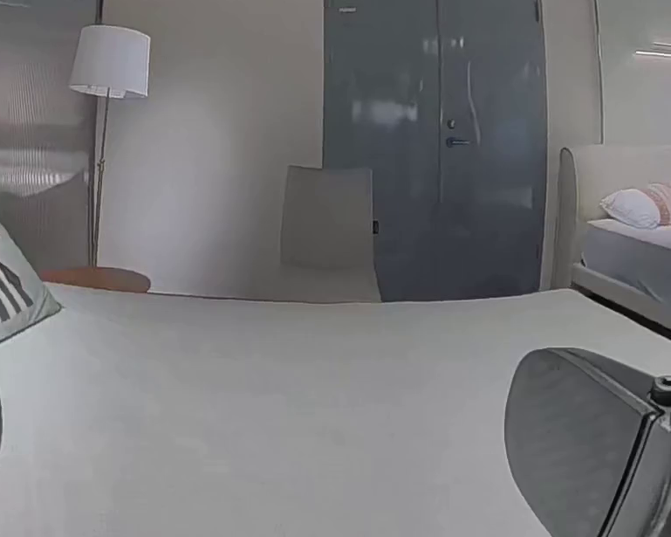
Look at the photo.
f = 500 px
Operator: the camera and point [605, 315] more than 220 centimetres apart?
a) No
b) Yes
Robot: a) No
